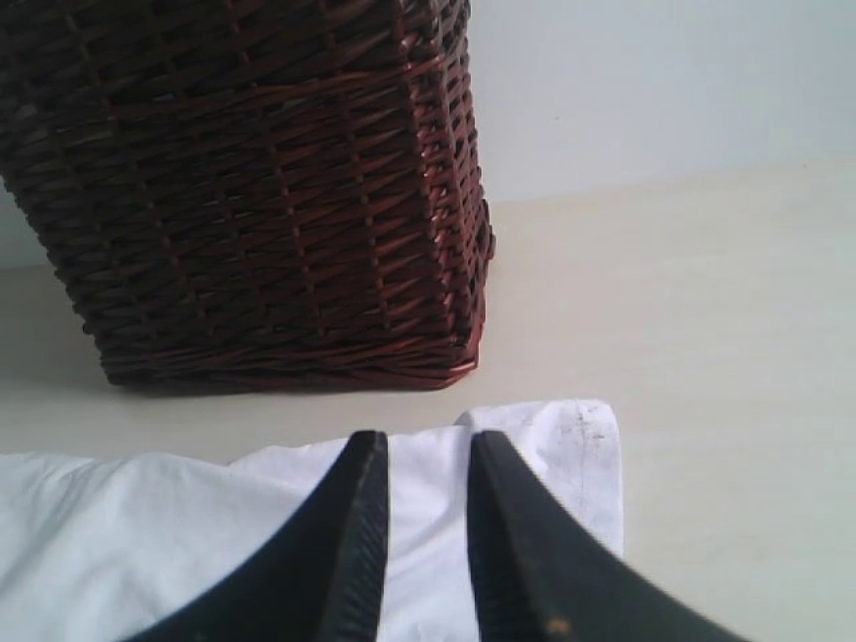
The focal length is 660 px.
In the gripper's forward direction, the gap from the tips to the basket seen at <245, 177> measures 263 mm.
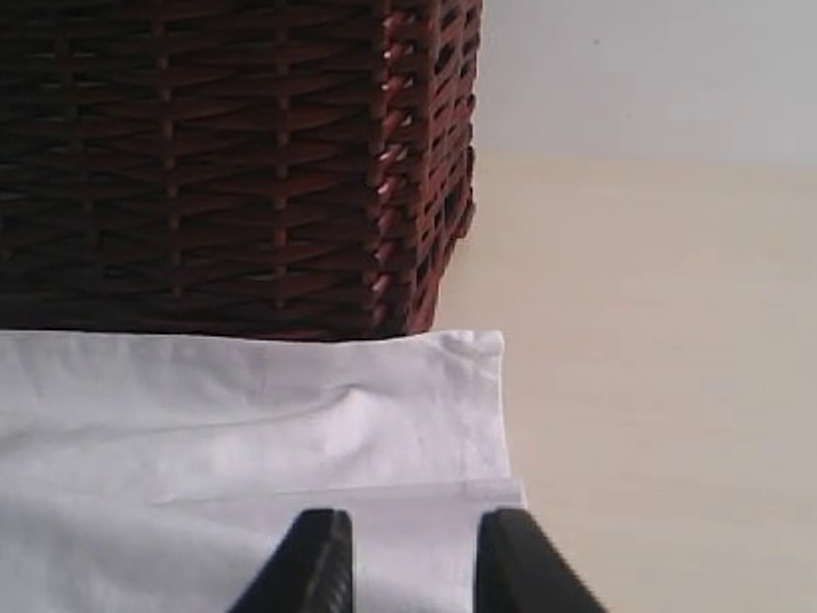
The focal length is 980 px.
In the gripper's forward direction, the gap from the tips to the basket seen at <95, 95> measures 276 mm.
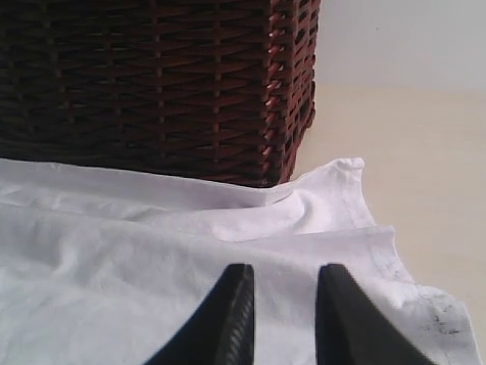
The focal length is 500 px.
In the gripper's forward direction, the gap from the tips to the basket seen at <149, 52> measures 263 mm.
